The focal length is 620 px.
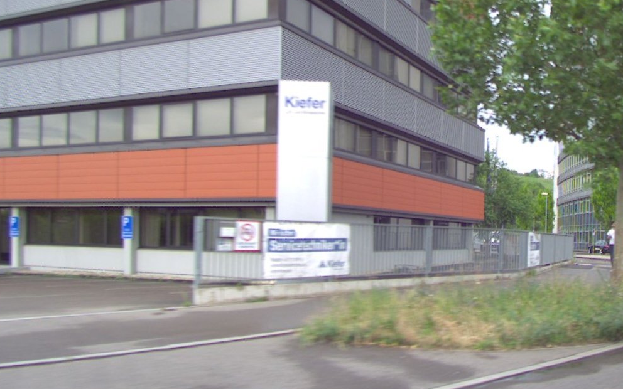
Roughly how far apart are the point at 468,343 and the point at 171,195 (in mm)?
18338

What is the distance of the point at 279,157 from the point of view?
1491cm

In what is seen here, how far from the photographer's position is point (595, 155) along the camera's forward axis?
1042 cm

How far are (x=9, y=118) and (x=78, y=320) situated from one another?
79.2 ft

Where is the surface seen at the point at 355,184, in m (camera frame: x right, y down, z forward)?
(1.89, -0.41, 26.63)

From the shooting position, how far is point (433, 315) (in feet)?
29.1

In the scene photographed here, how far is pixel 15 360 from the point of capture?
744cm

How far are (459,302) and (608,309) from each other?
2.46m

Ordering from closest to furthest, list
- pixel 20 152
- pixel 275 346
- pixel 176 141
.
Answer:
pixel 275 346 < pixel 176 141 < pixel 20 152

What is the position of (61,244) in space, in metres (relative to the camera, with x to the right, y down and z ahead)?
(-10.81, 2.21, 29.64)

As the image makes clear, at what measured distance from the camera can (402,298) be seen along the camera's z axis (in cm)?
976

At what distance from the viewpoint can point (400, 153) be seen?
105ft

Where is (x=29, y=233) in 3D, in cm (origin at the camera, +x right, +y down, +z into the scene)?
(-1283, 180, 3138)

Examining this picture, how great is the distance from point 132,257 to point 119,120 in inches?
217

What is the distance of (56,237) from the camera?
99.5 ft

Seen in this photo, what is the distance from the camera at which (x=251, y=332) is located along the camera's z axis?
29.9 feet

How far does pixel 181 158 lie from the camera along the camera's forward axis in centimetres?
2485

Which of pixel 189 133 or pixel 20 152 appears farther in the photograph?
pixel 20 152

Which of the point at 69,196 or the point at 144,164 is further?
the point at 69,196

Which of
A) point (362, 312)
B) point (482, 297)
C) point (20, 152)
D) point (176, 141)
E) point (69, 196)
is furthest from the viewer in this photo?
point (20, 152)

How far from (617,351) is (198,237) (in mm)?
7843

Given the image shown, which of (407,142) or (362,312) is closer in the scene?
(362,312)

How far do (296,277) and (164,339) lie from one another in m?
5.37
